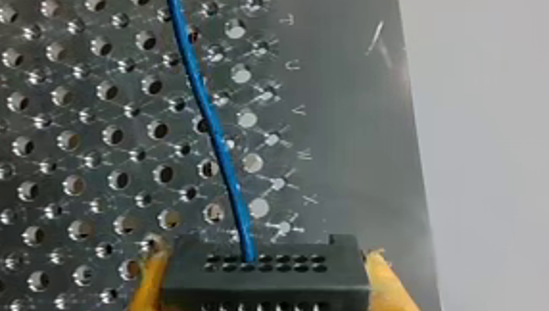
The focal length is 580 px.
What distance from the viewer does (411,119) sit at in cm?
25.8

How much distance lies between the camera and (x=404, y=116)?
0.847ft

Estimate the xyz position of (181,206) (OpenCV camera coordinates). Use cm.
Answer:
(-4.1, 2.2, 25.3)

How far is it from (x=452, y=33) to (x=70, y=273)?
20.0 centimetres

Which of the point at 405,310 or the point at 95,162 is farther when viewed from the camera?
the point at 95,162

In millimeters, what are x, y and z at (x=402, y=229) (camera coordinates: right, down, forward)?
(56, 32, 252)

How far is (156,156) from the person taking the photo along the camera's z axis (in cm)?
25.6

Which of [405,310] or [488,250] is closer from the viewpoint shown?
[405,310]

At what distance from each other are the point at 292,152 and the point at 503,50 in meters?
0.104

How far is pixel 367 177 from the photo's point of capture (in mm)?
255

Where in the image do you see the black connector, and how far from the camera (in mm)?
[267, 287], 117 mm

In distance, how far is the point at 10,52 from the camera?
262 mm

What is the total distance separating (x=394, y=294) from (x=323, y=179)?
13.3 centimetres

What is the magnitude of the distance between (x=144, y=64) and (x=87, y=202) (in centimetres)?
6.7

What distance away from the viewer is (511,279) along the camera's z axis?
254 millimetres

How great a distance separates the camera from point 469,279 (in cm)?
25.4

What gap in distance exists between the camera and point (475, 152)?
10.22 inches
